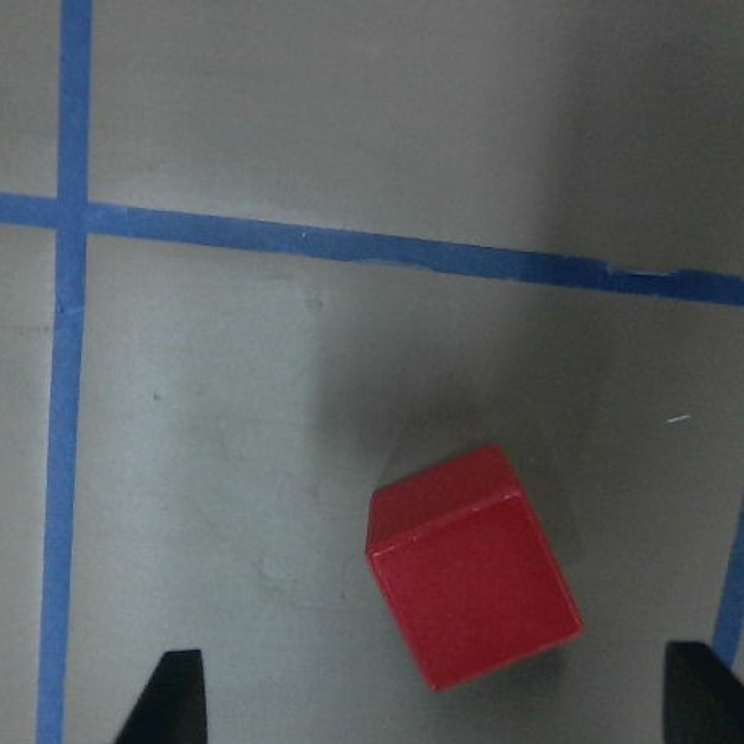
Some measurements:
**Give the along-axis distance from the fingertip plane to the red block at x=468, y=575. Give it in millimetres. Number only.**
52

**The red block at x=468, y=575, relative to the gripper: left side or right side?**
right

